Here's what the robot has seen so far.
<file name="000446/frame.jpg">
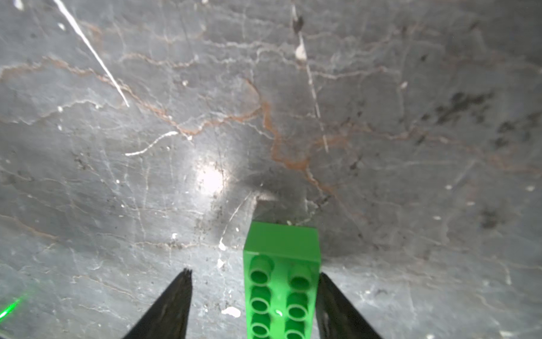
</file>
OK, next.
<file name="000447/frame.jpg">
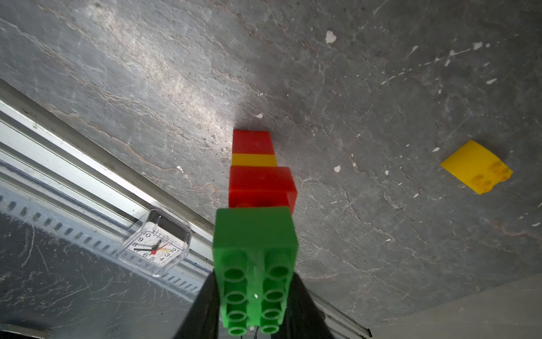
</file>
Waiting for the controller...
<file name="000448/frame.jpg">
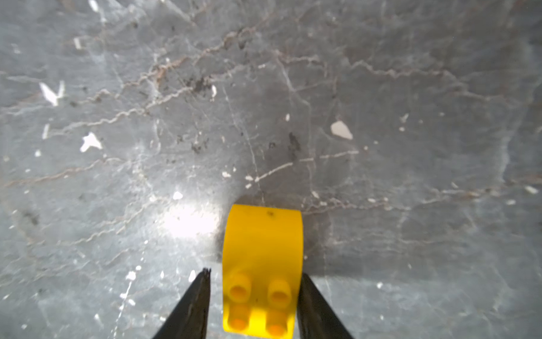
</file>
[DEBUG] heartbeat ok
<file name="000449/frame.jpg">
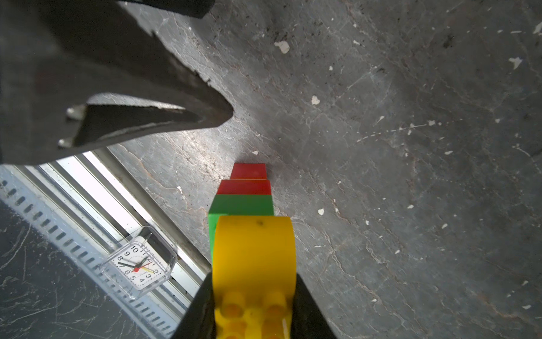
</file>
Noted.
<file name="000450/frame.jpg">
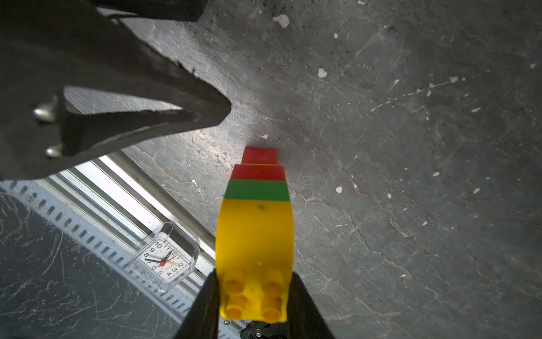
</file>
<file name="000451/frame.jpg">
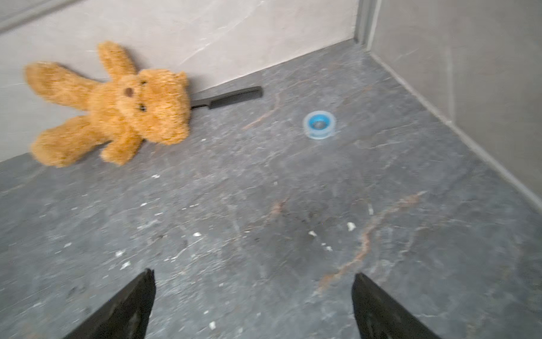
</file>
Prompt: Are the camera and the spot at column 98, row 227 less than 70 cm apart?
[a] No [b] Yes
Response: [b]

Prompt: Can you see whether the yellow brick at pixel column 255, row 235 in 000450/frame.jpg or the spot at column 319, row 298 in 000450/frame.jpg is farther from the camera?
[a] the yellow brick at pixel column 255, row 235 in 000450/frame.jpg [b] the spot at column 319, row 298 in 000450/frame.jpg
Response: [b]

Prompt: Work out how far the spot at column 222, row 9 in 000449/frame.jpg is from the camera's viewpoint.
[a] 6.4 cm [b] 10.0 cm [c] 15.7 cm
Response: [c]

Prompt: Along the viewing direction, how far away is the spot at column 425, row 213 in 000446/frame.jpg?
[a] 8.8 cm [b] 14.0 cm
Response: [a]

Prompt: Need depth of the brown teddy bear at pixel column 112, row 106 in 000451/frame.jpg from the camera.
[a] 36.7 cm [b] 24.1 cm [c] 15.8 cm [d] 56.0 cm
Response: [a]

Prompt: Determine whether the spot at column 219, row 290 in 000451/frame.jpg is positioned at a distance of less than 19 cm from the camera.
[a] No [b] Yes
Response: [a]

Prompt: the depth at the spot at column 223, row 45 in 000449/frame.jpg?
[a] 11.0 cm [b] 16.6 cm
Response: [b]

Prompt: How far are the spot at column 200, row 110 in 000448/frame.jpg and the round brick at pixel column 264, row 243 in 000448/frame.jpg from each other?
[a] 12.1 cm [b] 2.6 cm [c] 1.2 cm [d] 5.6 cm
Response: [d]

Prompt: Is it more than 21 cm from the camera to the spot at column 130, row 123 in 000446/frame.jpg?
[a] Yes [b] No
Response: [b]

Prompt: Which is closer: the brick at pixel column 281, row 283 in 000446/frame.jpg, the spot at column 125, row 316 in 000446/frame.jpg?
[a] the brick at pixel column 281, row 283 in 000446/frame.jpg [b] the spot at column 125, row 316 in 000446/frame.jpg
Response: [a]

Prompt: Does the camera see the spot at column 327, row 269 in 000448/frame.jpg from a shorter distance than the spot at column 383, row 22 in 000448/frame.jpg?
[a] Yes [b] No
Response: [b]

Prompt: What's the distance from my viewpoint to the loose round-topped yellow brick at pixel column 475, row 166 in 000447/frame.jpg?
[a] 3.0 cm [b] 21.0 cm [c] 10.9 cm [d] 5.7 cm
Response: [b]

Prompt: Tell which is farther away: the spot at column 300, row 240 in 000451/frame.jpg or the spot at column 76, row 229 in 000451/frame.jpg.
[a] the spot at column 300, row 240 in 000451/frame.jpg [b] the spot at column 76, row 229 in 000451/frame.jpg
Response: [b]

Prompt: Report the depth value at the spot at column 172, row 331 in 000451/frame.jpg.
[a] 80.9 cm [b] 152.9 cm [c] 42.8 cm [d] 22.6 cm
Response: [d]

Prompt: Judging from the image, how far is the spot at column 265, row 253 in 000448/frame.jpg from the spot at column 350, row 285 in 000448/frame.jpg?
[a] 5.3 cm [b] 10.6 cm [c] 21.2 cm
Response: [a]

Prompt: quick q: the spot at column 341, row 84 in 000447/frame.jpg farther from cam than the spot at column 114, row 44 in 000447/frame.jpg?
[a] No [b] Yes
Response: [b]

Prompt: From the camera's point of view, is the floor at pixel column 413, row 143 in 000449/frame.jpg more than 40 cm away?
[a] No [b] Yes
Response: [a]

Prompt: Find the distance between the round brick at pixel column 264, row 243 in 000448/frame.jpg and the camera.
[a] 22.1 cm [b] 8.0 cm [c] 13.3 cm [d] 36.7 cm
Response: [b]

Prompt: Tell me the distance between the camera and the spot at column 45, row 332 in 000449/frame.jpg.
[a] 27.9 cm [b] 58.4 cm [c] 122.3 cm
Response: [a]

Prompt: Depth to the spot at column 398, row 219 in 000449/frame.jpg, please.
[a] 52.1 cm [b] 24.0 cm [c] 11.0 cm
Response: [b]

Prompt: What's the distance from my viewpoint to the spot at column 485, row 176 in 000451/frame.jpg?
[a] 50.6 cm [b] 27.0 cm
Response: [b]

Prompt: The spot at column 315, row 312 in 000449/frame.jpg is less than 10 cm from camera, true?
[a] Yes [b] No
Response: [a]

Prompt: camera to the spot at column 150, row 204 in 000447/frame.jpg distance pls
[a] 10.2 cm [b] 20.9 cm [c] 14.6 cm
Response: [b]

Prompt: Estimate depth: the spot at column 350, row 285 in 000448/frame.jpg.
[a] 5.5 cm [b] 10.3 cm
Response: [b]

